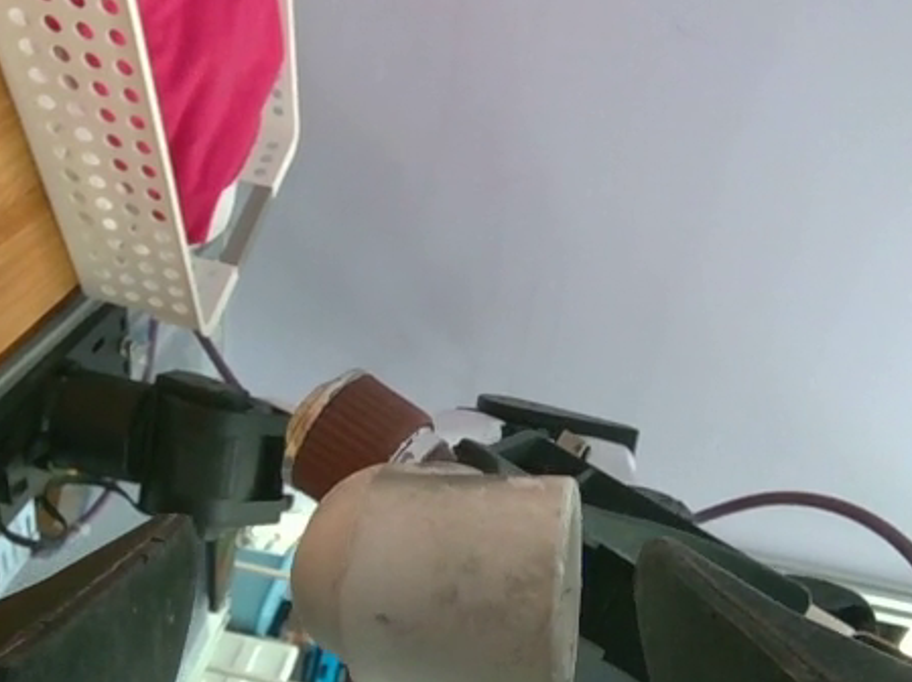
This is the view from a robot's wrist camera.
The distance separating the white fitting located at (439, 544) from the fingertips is 4 cm.
